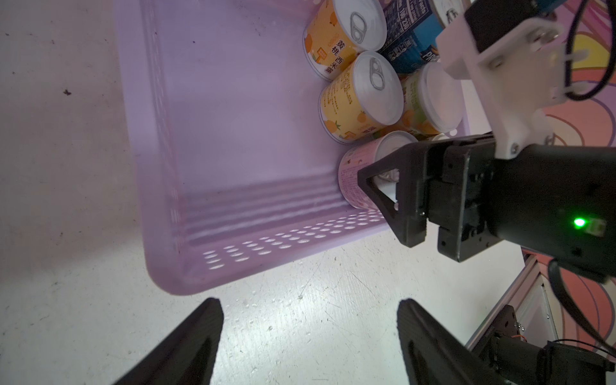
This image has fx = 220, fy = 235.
Q: Work out how long the yellow can at (360, 100) is.
A: I'd say 9.4 centimetres.
Q: Could you estimate how far the blue can at (407, 46) is from the camera?
A: Estimated at 23.9 centimetres.
Q: between the desk at (67, 167) and the green-labelled can at (430, 96) which is further from camera
A: Looks like the green-labelled can.
